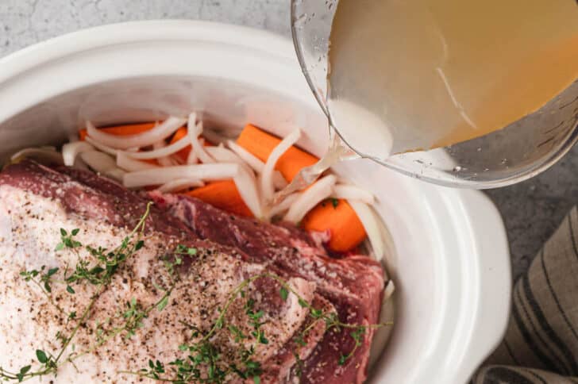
(1) Estimate the distance from the camera to the sliced onion seen at (180, 174). Roughly is fine.
Solution: ~50 cm.
(2) Estimate the distance from the camera to the sliced carrot seen at (267, 146). Roughly is fine.
Solution: ~50 cm.
(3) Estimate the distance from the camera to the spot at pixel (537, 55). Roughly is fine.
Solution: ~35 cm.
(4) Estimate the distance from the camera to the spot at pixel (479, 15). Roughly is fine.
Solution: ~35 cm.
(5) Estimate the distance from the camera to the spot at pixel (221, 63). Roughly is fine.
Solution: ~46 cm.
